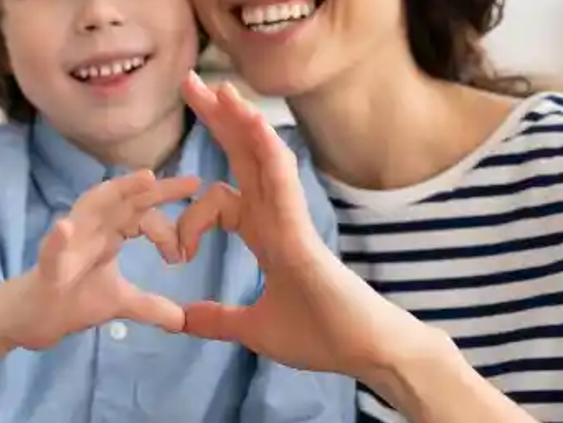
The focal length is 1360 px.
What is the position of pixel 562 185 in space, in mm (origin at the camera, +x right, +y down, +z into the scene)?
(238, -22, 1160)

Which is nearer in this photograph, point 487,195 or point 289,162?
point 289,162

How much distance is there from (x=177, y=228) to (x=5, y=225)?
0.30 metres

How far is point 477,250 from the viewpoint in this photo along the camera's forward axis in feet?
3.96

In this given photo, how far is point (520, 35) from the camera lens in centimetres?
417

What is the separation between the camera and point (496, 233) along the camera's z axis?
47.3 inches

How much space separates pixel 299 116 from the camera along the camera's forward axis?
1.31 meters

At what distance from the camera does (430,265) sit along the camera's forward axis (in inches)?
48.1

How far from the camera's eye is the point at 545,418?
1168 mm

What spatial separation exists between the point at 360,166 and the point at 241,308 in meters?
0.33

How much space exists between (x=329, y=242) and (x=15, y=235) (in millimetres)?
277

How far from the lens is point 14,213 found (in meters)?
1.19

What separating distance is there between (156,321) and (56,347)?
0.82ft

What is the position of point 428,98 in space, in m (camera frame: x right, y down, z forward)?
(0.14, -0.11, 1.29)

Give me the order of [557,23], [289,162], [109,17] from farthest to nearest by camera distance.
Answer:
[557,23] > [109,17] > [289,162]

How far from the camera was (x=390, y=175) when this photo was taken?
1.27 m

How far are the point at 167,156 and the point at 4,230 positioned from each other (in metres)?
0.17

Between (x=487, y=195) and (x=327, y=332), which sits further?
(x=487, y=195)

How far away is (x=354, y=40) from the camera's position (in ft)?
3.97

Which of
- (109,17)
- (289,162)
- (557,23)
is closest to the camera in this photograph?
(289,162)

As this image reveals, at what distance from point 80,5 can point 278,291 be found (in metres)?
0.36

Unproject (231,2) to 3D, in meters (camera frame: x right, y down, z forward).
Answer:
(-0.04, -0.19, 1.21)

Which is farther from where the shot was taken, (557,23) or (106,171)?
(557,23)
